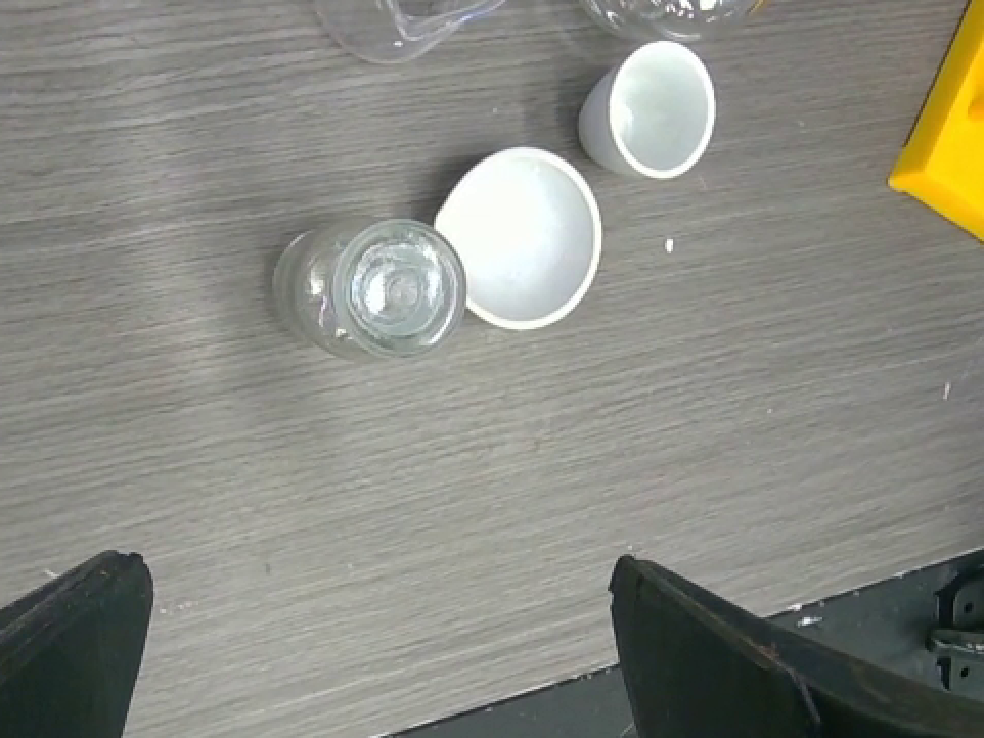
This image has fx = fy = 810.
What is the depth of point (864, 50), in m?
0.349
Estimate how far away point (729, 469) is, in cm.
37.7
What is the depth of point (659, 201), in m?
0.336
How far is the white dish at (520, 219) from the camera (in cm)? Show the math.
True span ≈ 6.5 cm
Edges: (491, 155), (559, 320)
Span in the image = sqrt((559 - 491)^2 + (320 - 155)^2) = 178 px
Distance = focal length * true span / span in the image = 810 * 6.5 / 178 = 29.6 cm
